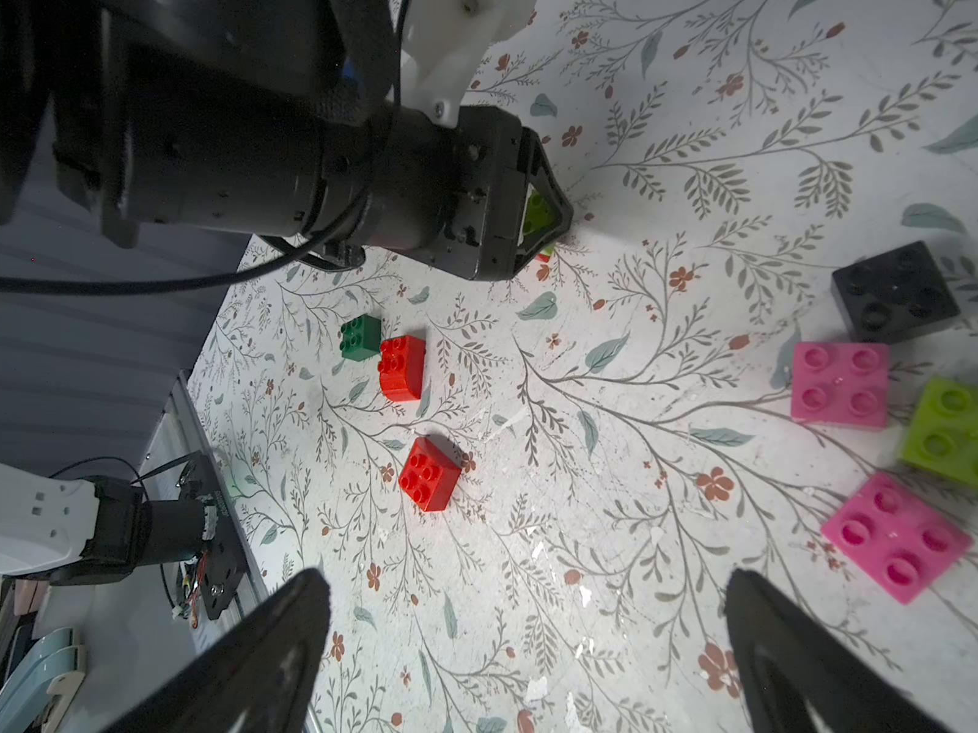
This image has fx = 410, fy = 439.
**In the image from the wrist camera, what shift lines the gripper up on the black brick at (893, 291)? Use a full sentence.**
The sideways and vertical offset from the gripper's axis to the black brick at (893, 291) is 14.6 cm to the right and 3.7 cm up.

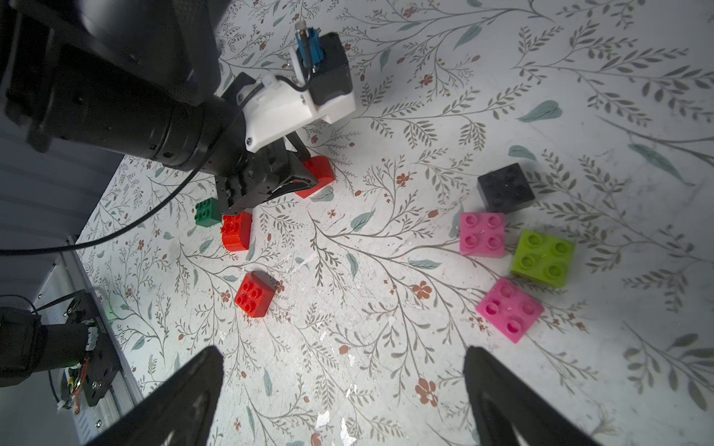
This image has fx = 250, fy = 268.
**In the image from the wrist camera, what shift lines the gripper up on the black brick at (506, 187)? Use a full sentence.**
The sideways and vertical offset from the gripper's axis to the black brick at (506, 187) is 12.9 cm to the right and 1.9 cm up.

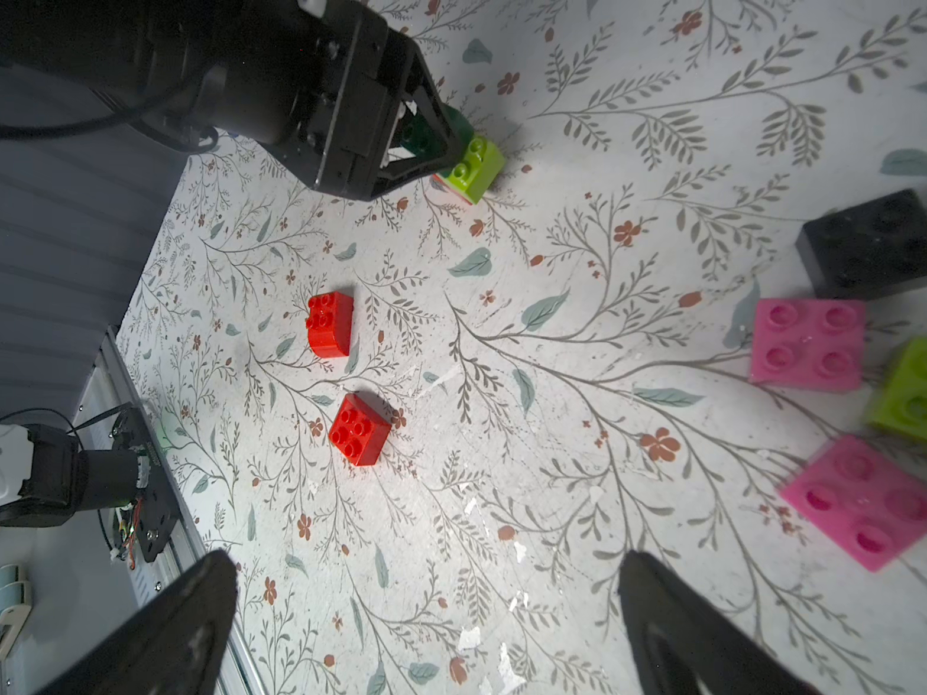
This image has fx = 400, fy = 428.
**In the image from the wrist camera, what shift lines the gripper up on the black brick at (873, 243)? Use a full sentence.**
The sideways and vertical offset from the gripper's axis to the black brick at (873, 243) is 16.5 cm to the right and 5.4 cm up.

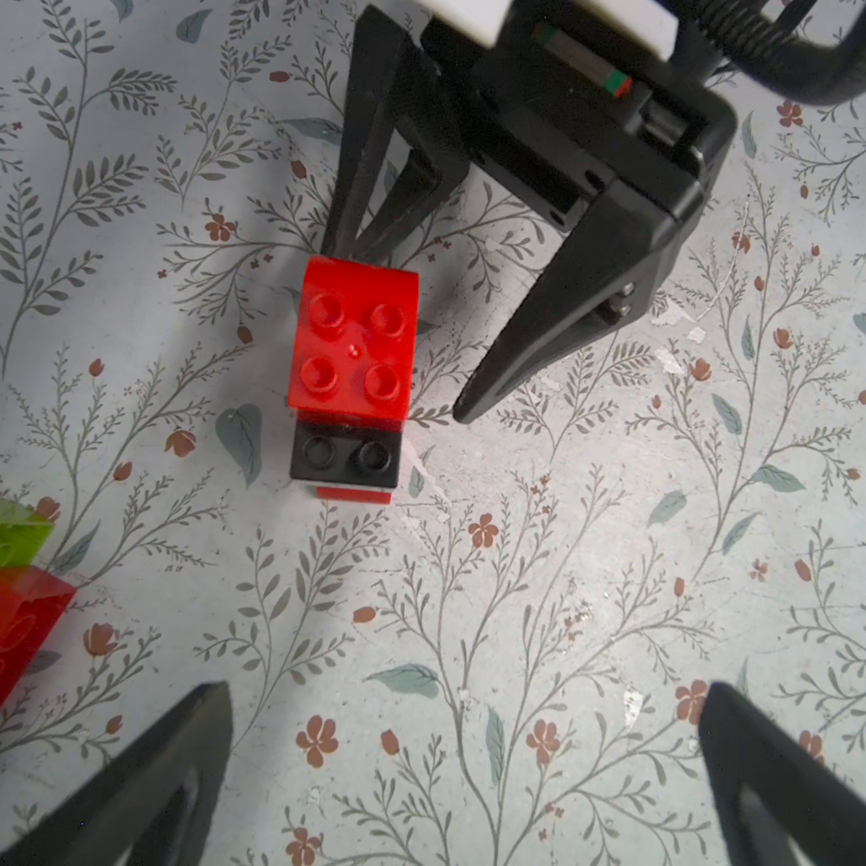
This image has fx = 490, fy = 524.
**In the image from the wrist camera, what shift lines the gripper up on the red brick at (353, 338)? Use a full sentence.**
The sideways and vertical offset from the gripper's axis to the red brick at (353, 338) is 2.9 cm to the left and 4.9 cm up.

